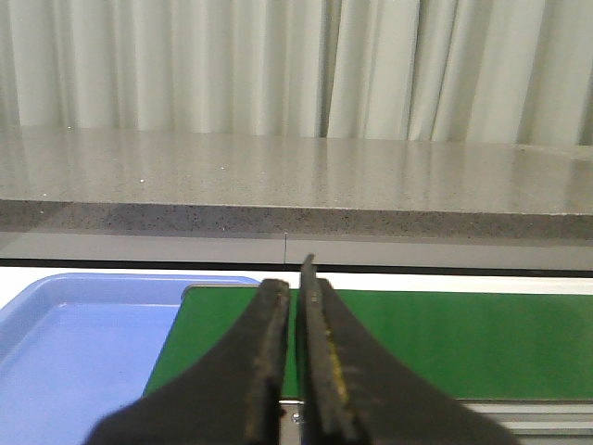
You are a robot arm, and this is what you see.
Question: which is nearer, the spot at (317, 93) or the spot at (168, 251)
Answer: the spot at (168, 251)

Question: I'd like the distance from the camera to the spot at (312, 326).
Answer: approximately 0.092m

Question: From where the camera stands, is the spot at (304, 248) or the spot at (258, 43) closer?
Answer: the spot at (304, 248)

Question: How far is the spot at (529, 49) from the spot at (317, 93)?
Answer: approximately 0.531m

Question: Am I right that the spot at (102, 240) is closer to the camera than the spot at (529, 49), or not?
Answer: yes

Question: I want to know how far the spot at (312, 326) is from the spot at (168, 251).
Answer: approximately 0.571m

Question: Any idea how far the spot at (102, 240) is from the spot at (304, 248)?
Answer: approximately 0.276m

